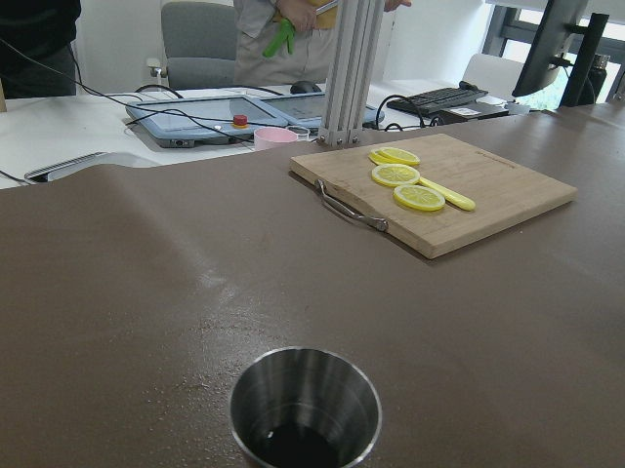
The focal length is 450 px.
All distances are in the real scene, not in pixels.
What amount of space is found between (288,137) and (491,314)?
0.515m

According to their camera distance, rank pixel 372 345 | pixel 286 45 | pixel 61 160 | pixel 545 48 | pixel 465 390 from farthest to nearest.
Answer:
pixel 286 45, pixel 545 48, pixel 61 160, pixel 372 345, pixel 465 390

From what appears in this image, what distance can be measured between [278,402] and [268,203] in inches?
14.04

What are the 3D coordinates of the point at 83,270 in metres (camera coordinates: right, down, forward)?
(-0.184, 0.027, 0.364)

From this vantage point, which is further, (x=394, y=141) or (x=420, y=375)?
(x=394, y=141)

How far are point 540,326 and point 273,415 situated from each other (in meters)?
0.294

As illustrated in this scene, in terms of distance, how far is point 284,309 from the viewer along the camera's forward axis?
13.96 inches

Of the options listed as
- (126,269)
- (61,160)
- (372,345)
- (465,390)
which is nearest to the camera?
(465,390)

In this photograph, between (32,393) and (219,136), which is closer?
(32,393)

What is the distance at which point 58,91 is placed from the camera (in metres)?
1.140

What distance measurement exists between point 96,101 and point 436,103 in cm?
93.3

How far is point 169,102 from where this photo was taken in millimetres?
1035

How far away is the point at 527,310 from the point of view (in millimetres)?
395

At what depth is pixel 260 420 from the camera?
16.1cm

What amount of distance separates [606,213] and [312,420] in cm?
60.4

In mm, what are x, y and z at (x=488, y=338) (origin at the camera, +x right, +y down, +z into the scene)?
(138, 80, 356)

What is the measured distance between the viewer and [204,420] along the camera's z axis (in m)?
0.261

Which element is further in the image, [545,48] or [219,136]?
[545,48]

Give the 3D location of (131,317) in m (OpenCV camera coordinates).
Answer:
(-0.130, 0.058, 0.325)

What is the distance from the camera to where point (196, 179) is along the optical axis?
1.754 feet

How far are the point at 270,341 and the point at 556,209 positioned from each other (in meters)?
0.463

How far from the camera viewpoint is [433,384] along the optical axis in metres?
0.308

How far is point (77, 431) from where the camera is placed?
0.245m
